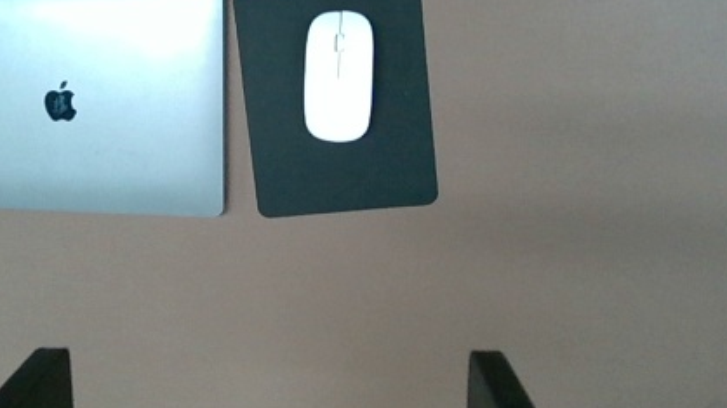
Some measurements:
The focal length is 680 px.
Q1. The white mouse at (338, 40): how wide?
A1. roughly 5.8 centimeters

